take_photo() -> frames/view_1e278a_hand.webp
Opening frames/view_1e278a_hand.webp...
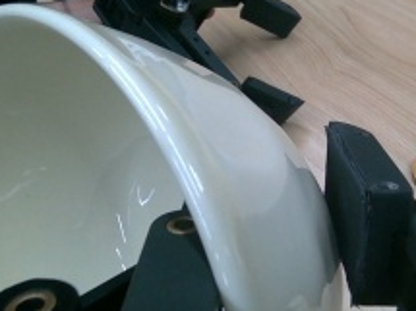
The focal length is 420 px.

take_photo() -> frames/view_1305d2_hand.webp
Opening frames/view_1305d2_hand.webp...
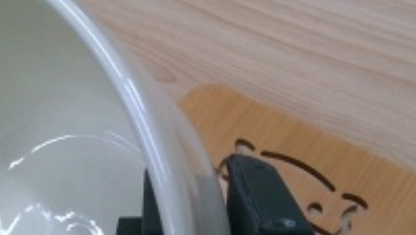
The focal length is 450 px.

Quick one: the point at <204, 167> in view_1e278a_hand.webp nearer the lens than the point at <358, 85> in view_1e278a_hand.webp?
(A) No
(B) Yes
B
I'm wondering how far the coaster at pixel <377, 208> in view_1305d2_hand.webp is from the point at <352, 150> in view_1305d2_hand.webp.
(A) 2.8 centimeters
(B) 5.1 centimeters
A
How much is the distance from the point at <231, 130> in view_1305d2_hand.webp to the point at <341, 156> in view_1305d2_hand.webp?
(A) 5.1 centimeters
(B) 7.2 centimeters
A
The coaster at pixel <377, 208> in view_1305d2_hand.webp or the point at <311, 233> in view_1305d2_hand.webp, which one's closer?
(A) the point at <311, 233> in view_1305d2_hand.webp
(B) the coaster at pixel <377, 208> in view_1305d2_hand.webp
A
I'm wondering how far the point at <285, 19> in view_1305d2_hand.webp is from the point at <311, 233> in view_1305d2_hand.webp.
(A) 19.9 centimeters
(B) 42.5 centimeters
A
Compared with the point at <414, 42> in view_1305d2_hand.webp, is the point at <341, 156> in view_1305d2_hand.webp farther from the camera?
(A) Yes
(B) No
B
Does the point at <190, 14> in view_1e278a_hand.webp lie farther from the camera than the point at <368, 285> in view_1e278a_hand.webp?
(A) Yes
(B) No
A
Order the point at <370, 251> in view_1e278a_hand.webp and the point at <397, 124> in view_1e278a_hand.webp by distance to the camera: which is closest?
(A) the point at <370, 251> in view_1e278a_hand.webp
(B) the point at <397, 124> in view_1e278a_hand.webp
A
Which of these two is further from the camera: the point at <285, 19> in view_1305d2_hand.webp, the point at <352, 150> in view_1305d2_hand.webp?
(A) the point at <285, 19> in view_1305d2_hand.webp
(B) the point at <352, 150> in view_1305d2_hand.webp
A
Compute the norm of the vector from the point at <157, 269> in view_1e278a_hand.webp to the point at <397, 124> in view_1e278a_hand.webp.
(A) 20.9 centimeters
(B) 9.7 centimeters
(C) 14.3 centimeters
A
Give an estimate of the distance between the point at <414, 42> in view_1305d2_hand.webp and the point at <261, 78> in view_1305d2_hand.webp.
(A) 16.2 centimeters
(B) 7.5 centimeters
B
